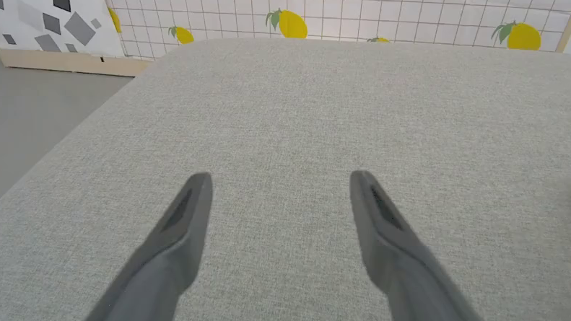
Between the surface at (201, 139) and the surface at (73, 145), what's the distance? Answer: 0.13m.
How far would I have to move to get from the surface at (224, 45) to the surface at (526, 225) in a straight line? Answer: 0.41m.
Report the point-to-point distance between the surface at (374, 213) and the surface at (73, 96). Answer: 1.30m.
